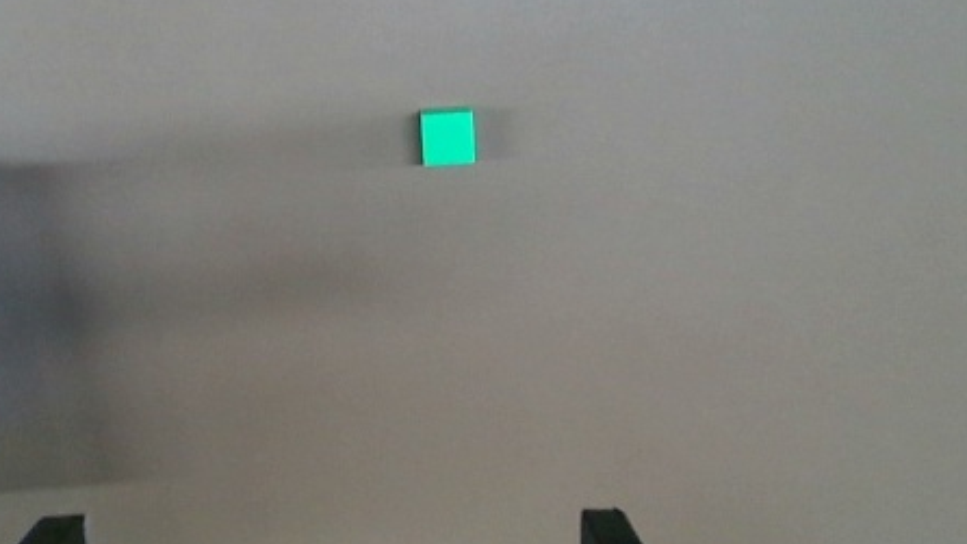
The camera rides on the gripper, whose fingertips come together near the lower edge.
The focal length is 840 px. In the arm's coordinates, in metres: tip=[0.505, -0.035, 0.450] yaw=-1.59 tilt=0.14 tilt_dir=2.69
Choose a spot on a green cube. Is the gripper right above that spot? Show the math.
Green cube: at (443, 137)
Spot straight below the gripper: (407, 148)
Offset right in the image ≈ 0.025 m
Offset up in the image ≈ 0.011 m
Image right, in the arm's axes = (cos(yaw), sin(yaw)) = (cos(-1.59), sin(-1.59)) = (-0.019, -1.000)
Image up, in the arm's axes = (-sin(yaw), cos(yaw)) = (1.000, -0.019)
Move = offset right × image right + offset up × image up = 0.025 × (-0.019, -1.000) + 0.011 × (1.000, -0.019) = (0.011, -0.025) m
New position = tip + move = (0.505, -0.035) + (0.011, -0.025) = (0.516, -0.060) m
Length of the move = √(0.011² + (-0.025)²) = 0.027 m
Lined up (within 0.02 m)? 0.027 ≥ 0.02, so no
